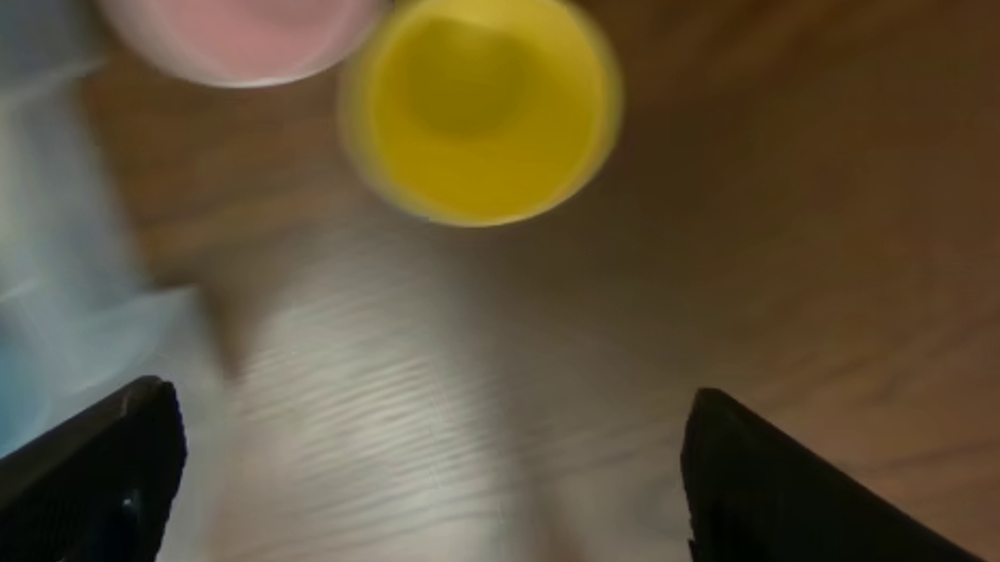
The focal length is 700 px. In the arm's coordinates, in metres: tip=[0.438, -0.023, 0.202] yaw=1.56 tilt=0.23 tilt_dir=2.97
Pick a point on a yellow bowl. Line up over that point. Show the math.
Yellow bowl: pixel (479, 106)
Where the gripper would land: (407, 170)
Error right in the picture ≈ 0.030 m
Error up in the picture ≈ 0.028 m
Picture right, in the arm's axes = (cos(yaw), sin(yaw)) = (cos(1.56), sin(1.56)) = (0.011, 1.000)
Picture up, in the arm's axes = (-sin(yaw), cos(yaw)) = (-1.000, 0.011)
Move = error right · picture right + error up · picture up = 0.030 · (0.011, 1.000) + 0.028 · (-1.000, 0.011) = (-0.028, 0.030) m
Target = tip + move = (0.438, -0.023) + (-0.028, 0.030) = (0.410, 0.007) m
Length of the move = √((-0.028)² + 0.030²) = 0.041 m
Lined up already (within 0.02 m)? 0.041 ≥ 0.02, so no
